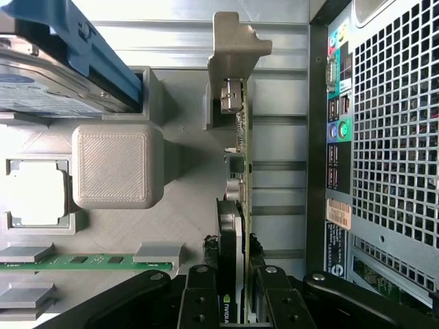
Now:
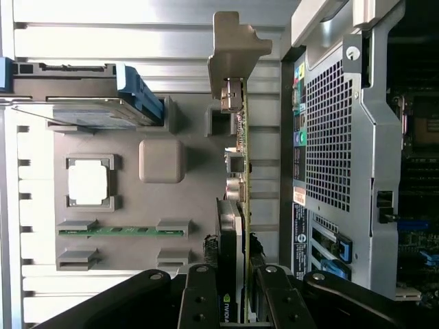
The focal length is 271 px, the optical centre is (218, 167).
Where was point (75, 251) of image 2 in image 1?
[23, 288]
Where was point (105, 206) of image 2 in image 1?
[63, 227]
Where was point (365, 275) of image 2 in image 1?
out of view
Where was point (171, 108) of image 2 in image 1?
[154, 88]
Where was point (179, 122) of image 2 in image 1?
[167, 109]
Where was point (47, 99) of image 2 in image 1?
out of view
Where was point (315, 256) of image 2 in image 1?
hidden
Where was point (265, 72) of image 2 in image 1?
[284, 42]
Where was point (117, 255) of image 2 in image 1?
[82, 293]
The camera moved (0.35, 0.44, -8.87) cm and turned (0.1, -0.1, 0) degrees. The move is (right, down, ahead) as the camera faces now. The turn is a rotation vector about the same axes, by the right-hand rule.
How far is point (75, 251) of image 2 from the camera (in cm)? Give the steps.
Match in image 1: (23, 288)
Lens distortion: small
With the camera's turn undone = (23, 288) rotated by (-0.1, 0.1, 0) degrees = (24, 288)
Disparity in x = 24 − 75 = -51 px
Pixels from centre = 24 − 218 = -194 px
Depth = (focal length × move right − pixels from centre × move ahead) ÷ disparity = (271 × 0.35 − (-194) × (-8.87)) ÷ (-51) = (94.85 − 1720.78) ÷ (-51) = -1625.93 ÷ (-51) = 31.9 cm
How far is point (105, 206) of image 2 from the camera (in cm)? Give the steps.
Match in image 1: (63, 227)
Lens distortion: small
With the camera's turn undone = (63, 227) rotated by (-0.1, 0.1, 0) degrees = (64, 227)
Disparity in x = 64 − 105 = -41 px
Pixels from centre = 64 − 218 = -154 px
Depth = (focal length × move right − pixels from centre × move ahead) ÷ disparity = (271 × 0.35 − (-154) × (-8.87)) ÷ (-41) = (94.85 − 1365.98) ÷ (-41) = -1271.13 ÷ (-41) = 31.0 cm
